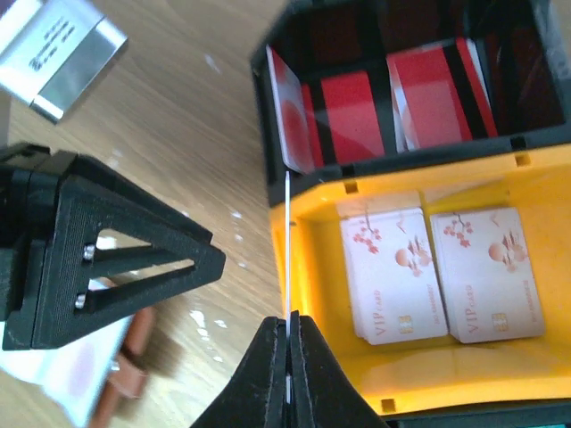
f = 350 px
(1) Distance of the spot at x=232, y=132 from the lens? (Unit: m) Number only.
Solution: 0.292
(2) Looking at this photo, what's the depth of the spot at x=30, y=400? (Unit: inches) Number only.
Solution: 11.3
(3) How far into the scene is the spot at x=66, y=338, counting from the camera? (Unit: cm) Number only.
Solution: 13.4
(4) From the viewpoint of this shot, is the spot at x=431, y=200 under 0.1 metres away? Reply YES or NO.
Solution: NO.
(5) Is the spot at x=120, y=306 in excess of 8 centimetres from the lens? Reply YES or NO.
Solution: YES.
